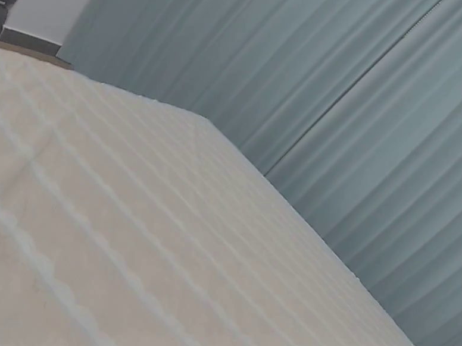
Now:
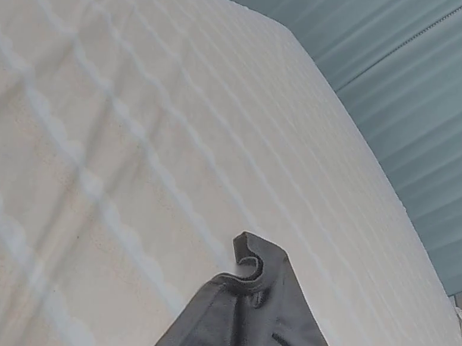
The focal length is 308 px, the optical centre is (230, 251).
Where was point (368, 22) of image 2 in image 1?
[286, 100]
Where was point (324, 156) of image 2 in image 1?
[245, 242]
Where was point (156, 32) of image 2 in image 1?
[10, 125]
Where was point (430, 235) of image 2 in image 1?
[392, 298]
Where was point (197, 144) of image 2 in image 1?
[26, 254]
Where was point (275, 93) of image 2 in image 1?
[176, 180]
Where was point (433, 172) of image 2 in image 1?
[380, 234]
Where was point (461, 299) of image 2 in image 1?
out of view
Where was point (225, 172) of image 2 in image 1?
[68, 288]
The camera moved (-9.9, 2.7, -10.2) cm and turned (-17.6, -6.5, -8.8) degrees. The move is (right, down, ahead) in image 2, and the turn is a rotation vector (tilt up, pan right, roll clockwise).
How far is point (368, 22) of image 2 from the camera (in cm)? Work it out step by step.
Same point in image 1: (286, 100)
Lens distortion: too large to triangulate
Estimated depth ~ 115.0 cm
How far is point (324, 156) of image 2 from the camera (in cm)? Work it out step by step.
Same point in image 1: (245, 242)
Lens distortion: too large to triangulate
Estimated depth ~ 64.4 cm
